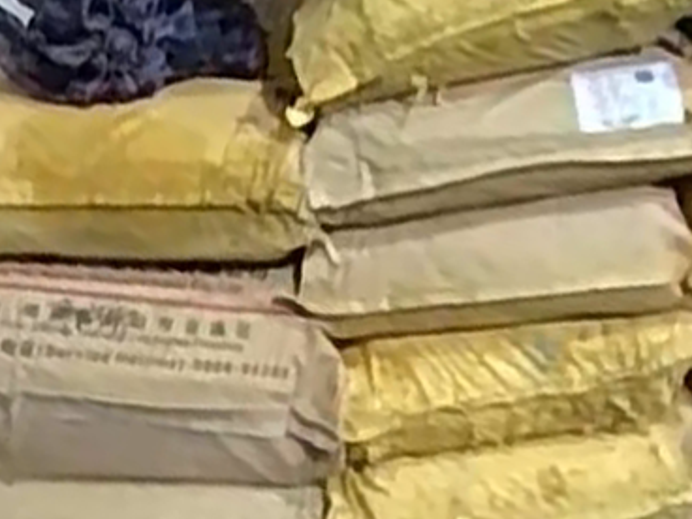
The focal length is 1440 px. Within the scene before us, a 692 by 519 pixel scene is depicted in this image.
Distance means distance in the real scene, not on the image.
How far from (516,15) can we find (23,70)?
1.546 ft

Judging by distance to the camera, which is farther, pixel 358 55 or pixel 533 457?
pixel 533 457

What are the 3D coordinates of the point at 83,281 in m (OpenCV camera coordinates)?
(-0.254, 0.021, 1.412)

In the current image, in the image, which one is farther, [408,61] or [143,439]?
[143,439]

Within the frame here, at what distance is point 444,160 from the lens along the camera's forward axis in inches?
53.84

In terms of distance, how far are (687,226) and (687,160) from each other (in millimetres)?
70

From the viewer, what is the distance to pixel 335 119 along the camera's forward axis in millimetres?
1360

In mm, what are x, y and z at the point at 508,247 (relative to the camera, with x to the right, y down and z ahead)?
(159, -12, 1400)

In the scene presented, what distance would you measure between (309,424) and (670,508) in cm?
37.4

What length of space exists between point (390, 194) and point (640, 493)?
39.7 centimetres

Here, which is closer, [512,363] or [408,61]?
[408,61]

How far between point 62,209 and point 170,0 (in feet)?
0.762

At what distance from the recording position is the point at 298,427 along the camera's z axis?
144.9 centimetres

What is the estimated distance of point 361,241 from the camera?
4.605ft

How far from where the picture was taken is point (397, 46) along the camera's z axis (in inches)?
50.18

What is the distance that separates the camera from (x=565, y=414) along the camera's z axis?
1.447 metres

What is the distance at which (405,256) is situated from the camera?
1.415 metres

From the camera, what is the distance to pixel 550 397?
4.735 ft

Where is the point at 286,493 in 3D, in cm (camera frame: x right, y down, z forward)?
(-5.9, 23.6, 146.6)

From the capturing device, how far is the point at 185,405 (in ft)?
4.717

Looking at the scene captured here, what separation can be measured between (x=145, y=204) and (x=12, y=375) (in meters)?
0.223
